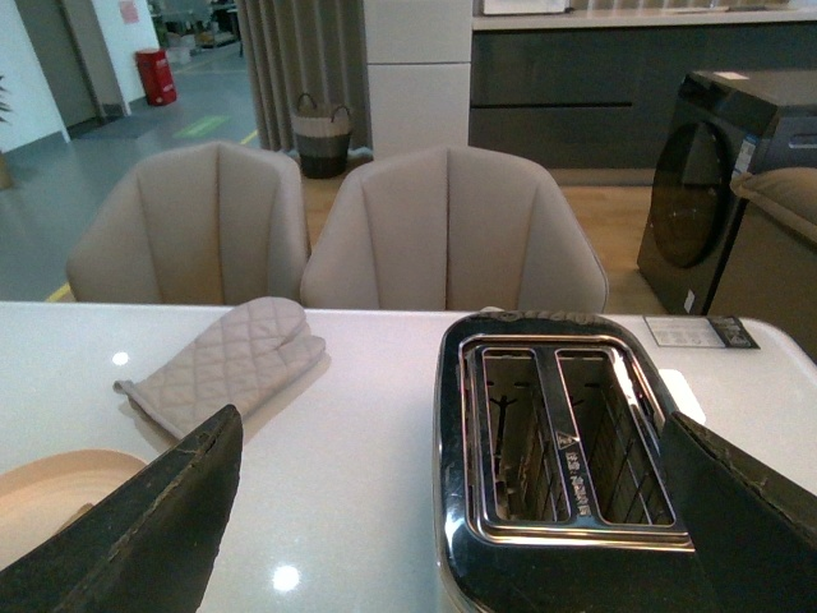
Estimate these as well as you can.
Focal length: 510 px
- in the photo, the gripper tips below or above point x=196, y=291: Below.
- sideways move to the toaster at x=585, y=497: 8.6 cm right.
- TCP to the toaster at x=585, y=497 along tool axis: 10.9 cm.
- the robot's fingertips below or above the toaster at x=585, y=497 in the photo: Above.
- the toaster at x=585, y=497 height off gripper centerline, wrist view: 15.2 cm down.
